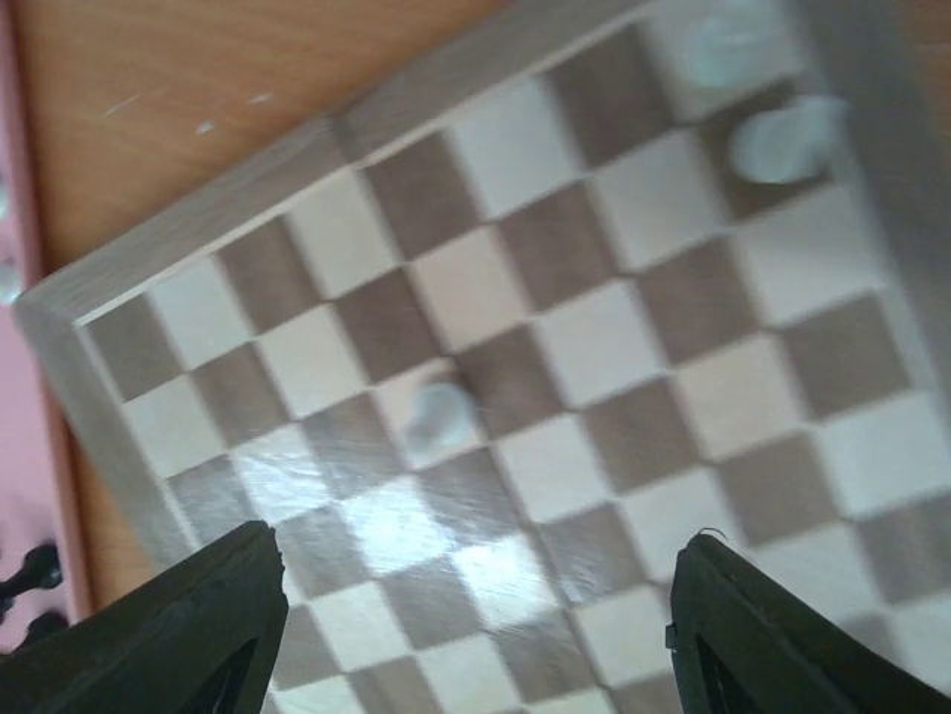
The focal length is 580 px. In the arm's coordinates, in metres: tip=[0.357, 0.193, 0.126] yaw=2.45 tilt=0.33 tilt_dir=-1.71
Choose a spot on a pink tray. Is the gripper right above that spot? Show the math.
Pink tray: at (37, 505)
Where the gripper would land: (534, 418)
Error right in the image ≈ -0.217 m
Error up in the image ≈ -0.056 m
Image right, in the arm's axes = (cos(yaw), sin(yaw)) = (cos(2.45), sin(2.45)) = (-0.770, 0.638)
Image up, in the arm's axes = (-sin(yaw), cos(yaw)) = (-0.638, -0.770)
Move = error right · image right + error up · image up = -0.217 · (-0.770, 0.638) + (-0.056) · (-0.638, -0.770) = (0.203, -0.095) m
Target = tip + move = (0.357, 0.193) + (0.203, -0.095) = (0.560, 0.098) m
Length of the move = √(0.203² + (-0.095)²) = 0.224 m
Lined up (within 0.02 m)? 0.224 ≥ 0.02, so no
